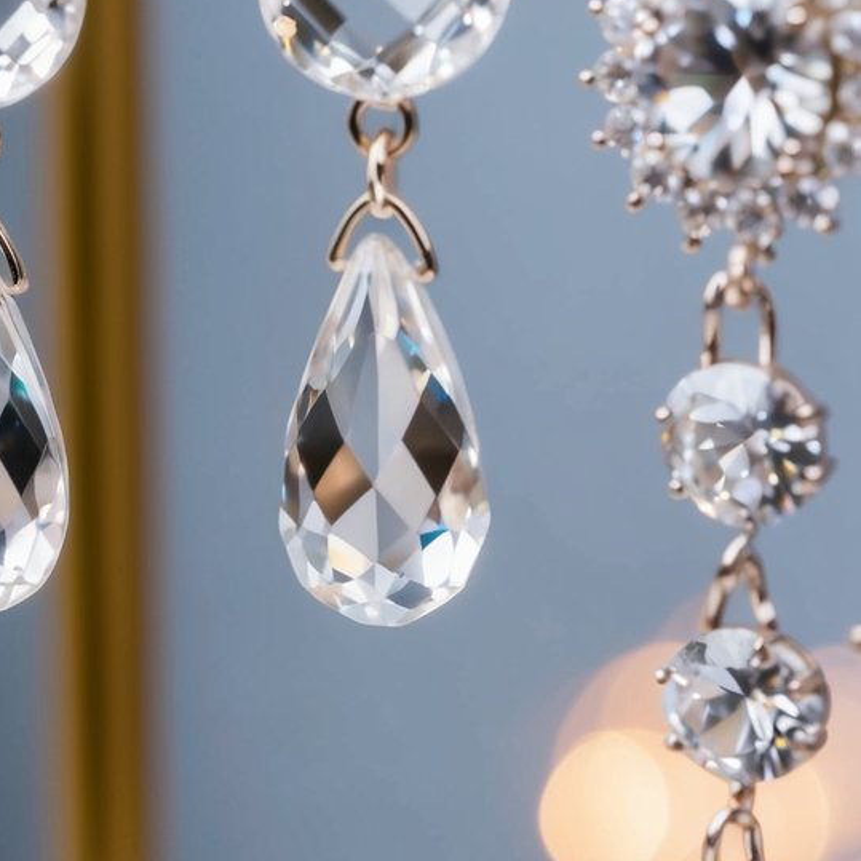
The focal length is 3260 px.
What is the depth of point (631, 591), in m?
0.190
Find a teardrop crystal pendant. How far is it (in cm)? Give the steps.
Pixel: (382, 452)
Endpoints: (374, 235), (385, 623)
Size in pixels = √((385 − 374)² + (623 − 235)²) = 388 px
Actual size ≈ 1.5 cm
Depth = focal length × actual size / size in pixels = 3260 × 1.5 / 388 = 12.6 cm
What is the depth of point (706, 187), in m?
0.124
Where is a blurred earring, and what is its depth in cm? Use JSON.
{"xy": [735, 425], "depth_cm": 12.4}
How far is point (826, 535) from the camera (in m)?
0.182
